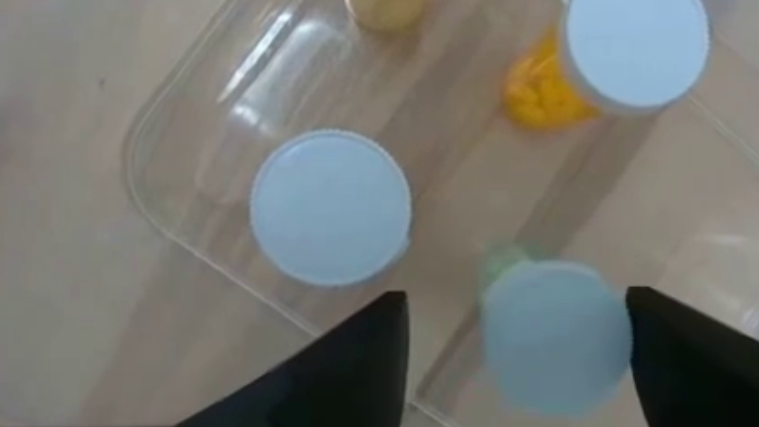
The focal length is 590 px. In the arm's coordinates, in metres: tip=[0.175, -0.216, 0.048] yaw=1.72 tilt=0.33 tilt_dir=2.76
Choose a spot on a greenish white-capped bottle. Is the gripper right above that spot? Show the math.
Greenish white-capped bottle: pixel (554, 332)
Where the gripper would land: (513, 315)
Offset right in the picture ≈ 0.006 m
Offset up in the picture ≈ -0.001 m
Picture right, in the arm's axes = (cos(yaw), sin(yaw)) = (cos(1.72), sin(1.72)) = (-0.149, 0.989)
Picture up, in the arm's axes = (-sin(yaw), cos(yaw)) = (-0.989, -0.149)
Move = offset right × picture right + offset up × picture up = 0.006 × (-0.149, 0.989) + (-0.001) × (-0.989, -0.149) = (0.000, 0.006) m
Goal = tip + move = (0.175, -0.216) + (0.000, 0.006) = (0.175, -0.210) m
Distance to move = √(0.000² + 0.006²) = 0.006 m
Lined up (within 0.02 m)? 0.006 < 0.02, so yes
